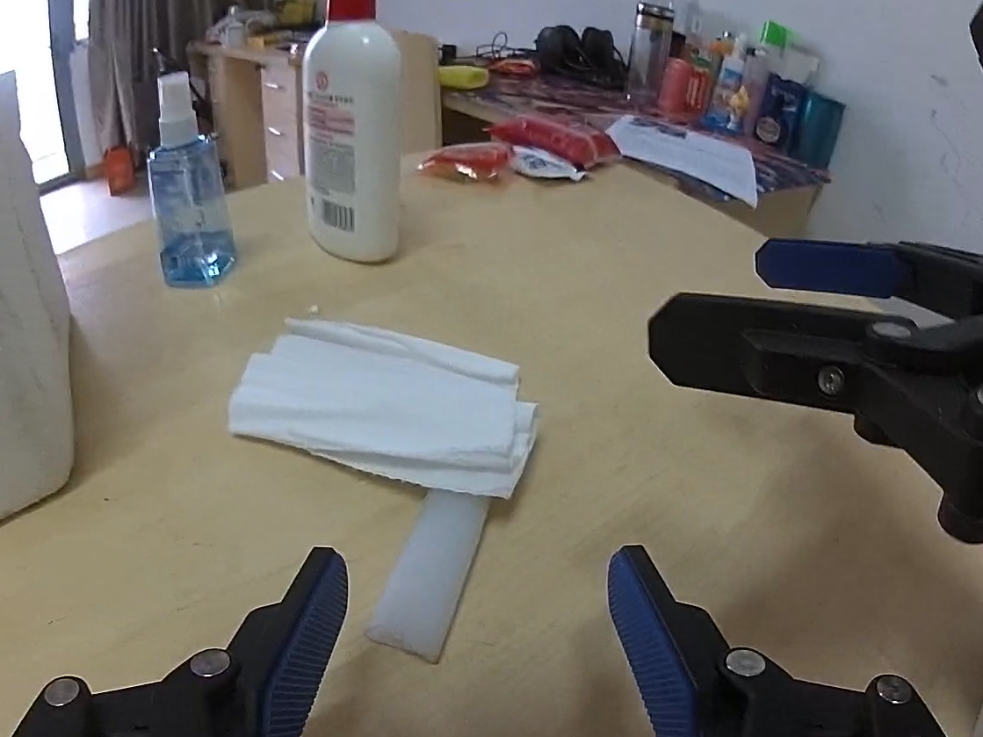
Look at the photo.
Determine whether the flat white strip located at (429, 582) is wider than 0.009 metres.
Yes.
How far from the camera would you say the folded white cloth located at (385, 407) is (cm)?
19.8 centimetres.
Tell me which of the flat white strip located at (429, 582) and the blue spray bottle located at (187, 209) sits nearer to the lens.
The flat white strip.
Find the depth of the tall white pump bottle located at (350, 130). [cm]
25.2 centimetres.
